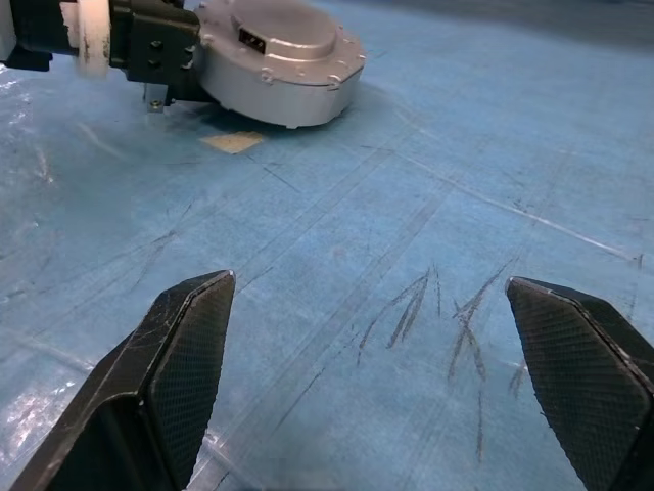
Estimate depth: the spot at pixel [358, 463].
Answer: 0.107 m.
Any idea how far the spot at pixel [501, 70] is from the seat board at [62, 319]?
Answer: Not visible.
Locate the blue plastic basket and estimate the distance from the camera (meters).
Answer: Not found.
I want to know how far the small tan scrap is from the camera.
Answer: 0.215 m.
